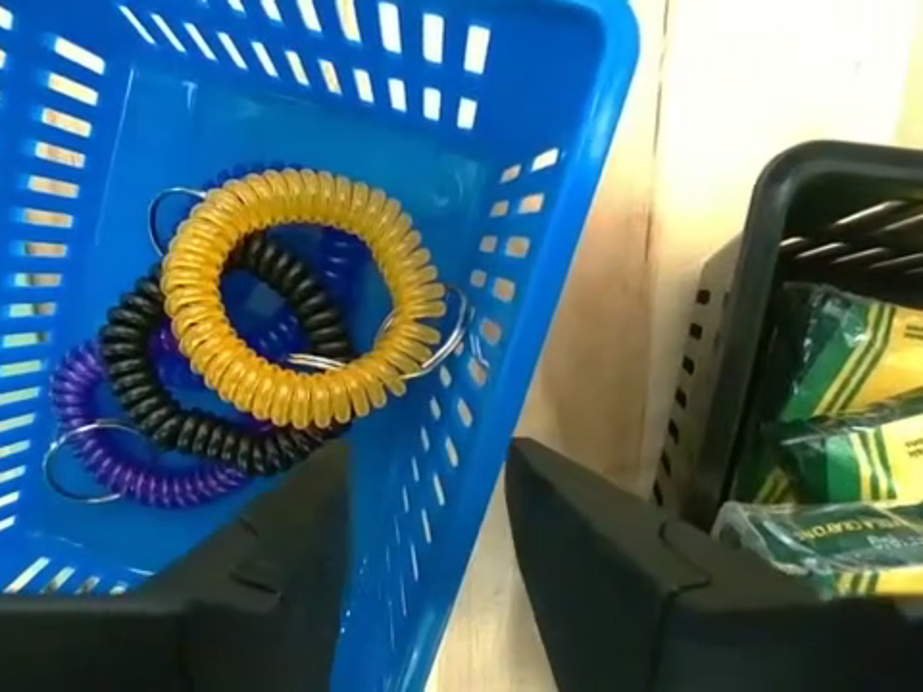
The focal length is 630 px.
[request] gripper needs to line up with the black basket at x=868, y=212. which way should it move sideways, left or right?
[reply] right
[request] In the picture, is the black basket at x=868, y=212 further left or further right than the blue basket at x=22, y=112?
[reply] right
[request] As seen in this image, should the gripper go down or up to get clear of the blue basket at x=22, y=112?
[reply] down
